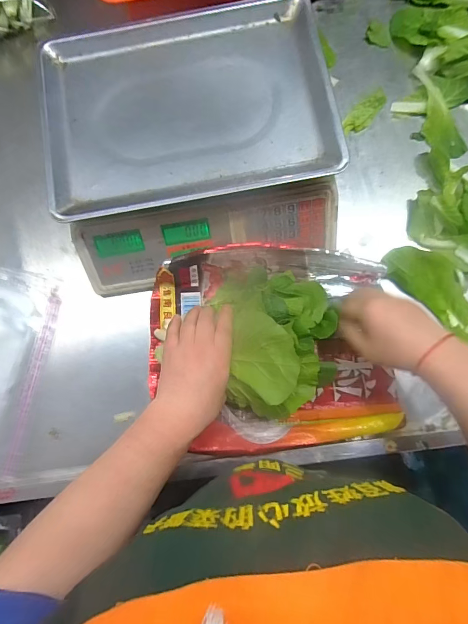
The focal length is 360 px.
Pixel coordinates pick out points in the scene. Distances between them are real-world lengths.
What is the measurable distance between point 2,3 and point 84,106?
276 mm

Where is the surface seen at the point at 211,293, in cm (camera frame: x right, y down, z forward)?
(-3.1, -2.5, 49.5)

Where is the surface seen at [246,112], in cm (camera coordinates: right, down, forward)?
(1.4, -23.8, 42.9)

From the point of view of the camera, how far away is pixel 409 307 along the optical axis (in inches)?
14.13

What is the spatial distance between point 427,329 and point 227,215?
24.9 cm

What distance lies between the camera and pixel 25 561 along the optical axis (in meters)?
0.270

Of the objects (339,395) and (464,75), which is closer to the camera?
(339,395)

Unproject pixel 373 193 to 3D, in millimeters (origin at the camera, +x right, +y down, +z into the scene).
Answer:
(196, -167, 511)

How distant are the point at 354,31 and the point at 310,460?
0.617 m

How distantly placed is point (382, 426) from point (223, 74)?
0.462 m

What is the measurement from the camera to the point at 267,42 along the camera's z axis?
1.431ft

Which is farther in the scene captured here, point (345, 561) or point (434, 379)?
point (434, 379)

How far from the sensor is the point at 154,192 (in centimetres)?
41.5

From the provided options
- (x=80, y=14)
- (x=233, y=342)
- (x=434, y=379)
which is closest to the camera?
(x=434, y=379)

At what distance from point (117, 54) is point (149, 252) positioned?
0.244m

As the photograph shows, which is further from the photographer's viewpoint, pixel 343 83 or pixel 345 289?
pixel 343 83

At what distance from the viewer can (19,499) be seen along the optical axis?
451mm

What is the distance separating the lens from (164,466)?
0.339 m

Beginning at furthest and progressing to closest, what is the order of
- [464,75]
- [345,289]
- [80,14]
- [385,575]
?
[80,14] → [464,75] → [345,289] → [385,575]

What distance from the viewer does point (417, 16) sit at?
544mm

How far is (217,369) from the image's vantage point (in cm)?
39.7

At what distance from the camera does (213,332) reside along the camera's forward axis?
42.0 centimetres
